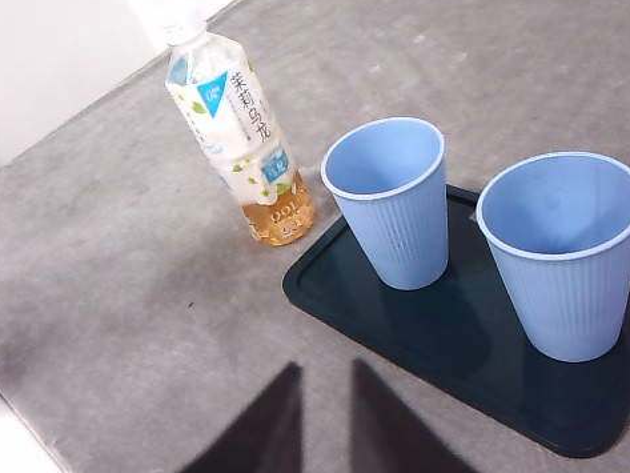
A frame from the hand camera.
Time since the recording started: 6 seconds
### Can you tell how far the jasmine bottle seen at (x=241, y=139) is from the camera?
43.5cm

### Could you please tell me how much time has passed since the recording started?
It has been 6 seconds since the recording started.

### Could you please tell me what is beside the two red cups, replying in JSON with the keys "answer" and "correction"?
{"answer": "A plastic drink bottle", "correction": "The two cups are light blue, not red."}

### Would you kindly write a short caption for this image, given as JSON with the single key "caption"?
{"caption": "Two light blue cups on a dark tray beside a bottled drink on a grey surface"}

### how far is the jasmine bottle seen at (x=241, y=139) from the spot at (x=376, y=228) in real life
12.4cm

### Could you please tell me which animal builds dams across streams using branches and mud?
The beaver

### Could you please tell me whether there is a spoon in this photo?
No, there is no spoon to be seen in the photo.

